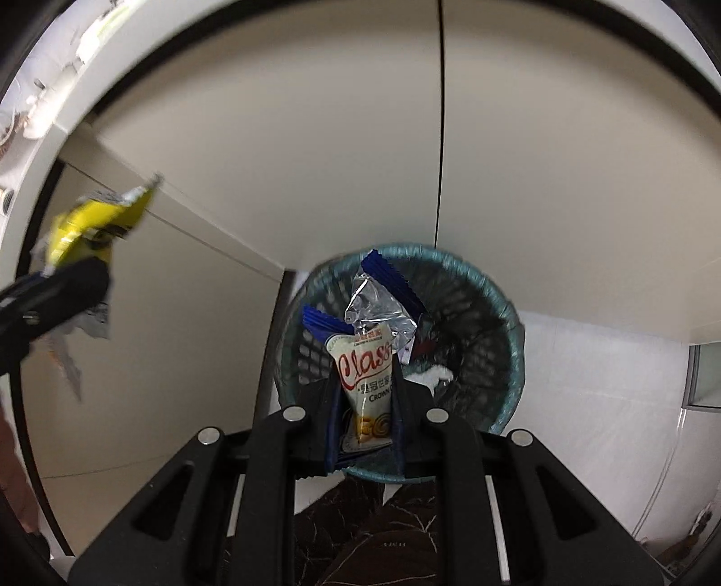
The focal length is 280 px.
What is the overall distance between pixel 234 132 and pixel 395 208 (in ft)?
0.63

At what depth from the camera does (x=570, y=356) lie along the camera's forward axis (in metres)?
0.67

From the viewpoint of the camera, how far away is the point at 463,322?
0.38 meters

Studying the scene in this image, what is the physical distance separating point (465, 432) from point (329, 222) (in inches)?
13.99

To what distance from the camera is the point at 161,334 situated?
40.7 centimetres

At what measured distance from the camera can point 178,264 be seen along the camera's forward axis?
1.393 feet

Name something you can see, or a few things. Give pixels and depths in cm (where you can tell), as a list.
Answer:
- white floor (595,405): 61.8 cm
- open bin (513,343): 26.8 cm
- yellow wrapper (97,226)

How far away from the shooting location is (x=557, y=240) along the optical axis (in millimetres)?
262

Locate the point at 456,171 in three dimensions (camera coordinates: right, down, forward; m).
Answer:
(0.075, -0.103, 0.211)

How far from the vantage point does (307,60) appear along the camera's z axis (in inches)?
4.85

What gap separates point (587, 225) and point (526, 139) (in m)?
0.13

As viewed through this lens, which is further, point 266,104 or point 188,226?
point 188,226

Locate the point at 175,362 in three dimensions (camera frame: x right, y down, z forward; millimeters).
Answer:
(-381, 137, 445)

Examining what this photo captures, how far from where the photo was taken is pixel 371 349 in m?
0.09

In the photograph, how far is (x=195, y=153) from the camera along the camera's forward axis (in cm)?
23.8

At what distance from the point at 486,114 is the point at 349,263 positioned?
0.23 meters

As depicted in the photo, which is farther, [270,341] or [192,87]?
[270,341]

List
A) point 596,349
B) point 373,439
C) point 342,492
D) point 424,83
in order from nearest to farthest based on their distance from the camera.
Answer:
point 373,439 → point 424,83 → point 342,492 → point 596,349
